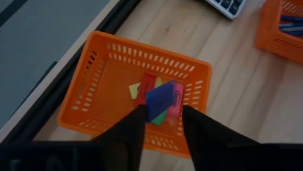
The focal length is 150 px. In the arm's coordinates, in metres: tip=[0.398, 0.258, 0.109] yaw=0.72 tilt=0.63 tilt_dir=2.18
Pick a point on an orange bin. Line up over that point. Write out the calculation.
Orange bin: pixel (95, 81)
Where the gripper would land: (154, 121)
Error right in the picture: about -0.081 m
Error up in the picture: about 0.053 m
Picture right, in the arm's axes = (cos(yaw), sin(yaw)) = (cos(0.72), sin(0.72)) = (0.752, 0.659)
Picture up, in the arm's axes = (-sin(yaw), cos(yaw)) = (-0.659, 0.752)
Move = error right * picture right + error up * picture up = -0.081 * (0.752, 0.659) + 0.053 * (-0.659, 0.752) = (-0.096, -0.014) m
New position = tip + move = (0.398, 0.258) + (-0.096, -0.014) = (0.302, 0.244) m
Length of the move = sqrt((-0.096)^2 + (-0.014)^2) = 0.097 m
Lined up before moving (within 0.02 m)? 0.097 >= 0.02, so no
